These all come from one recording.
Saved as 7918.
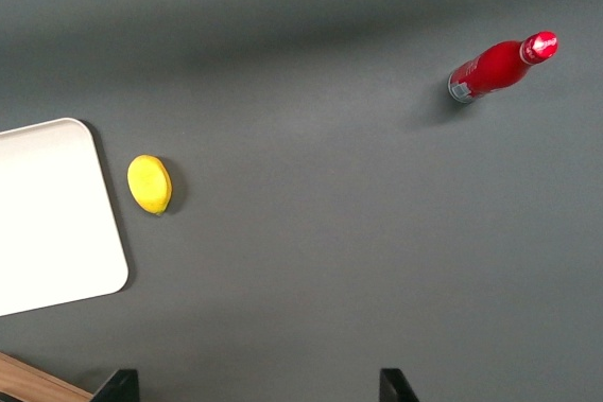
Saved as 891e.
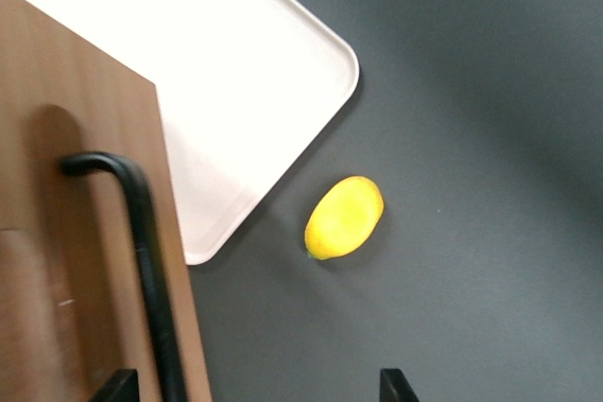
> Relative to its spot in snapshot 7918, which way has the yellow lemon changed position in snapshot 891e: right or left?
right
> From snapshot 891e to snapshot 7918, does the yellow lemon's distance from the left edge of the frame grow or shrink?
shrink
